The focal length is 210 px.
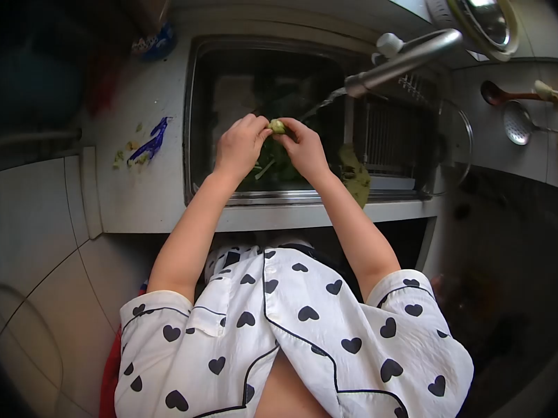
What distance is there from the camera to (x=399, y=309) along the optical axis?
20.6 cm

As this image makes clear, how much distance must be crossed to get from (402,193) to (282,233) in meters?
0.417

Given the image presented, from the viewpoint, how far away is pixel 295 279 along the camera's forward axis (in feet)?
0.915

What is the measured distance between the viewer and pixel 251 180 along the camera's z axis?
0.662 metres

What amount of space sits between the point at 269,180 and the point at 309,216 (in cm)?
21.2

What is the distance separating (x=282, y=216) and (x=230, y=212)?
124 mm

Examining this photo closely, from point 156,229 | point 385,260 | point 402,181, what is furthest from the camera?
point 402,181

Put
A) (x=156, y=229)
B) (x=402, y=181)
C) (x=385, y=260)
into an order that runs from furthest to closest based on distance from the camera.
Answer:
(x=402, y=181)
(x=156, y=229)
(x=385, y=260)

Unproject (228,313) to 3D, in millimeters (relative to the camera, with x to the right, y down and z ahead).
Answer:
(-64, 134, 245)

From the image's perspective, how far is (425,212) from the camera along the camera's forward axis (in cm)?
60.9

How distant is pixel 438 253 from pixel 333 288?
0.698 metres

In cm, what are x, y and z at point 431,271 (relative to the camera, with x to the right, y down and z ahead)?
(61.9, 26.0, 68.7)

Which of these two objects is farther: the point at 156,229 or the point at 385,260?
the point at 156,229

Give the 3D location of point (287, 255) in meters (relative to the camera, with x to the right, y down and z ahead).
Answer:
(0.013, 0.076, 0.347)

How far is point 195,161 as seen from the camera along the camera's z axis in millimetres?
597

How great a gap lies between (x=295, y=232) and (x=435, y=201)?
520 millimetres

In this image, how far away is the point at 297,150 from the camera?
1.154 ft

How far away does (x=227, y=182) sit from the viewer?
32.6cm

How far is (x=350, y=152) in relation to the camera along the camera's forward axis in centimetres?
52.4

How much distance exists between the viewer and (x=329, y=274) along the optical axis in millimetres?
299

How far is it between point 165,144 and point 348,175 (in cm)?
44.9

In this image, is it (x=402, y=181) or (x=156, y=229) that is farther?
(x=402, y=181)
